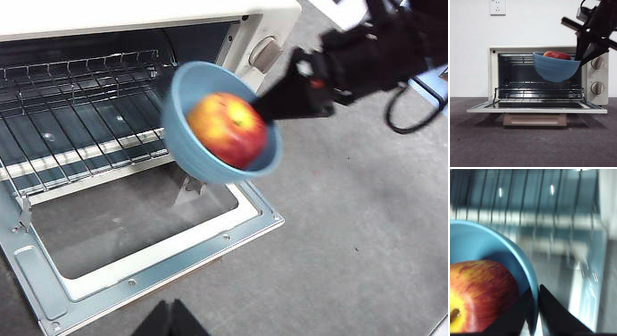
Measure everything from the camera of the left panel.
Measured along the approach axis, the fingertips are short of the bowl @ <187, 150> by 25 cm.
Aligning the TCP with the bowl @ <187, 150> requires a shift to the right.
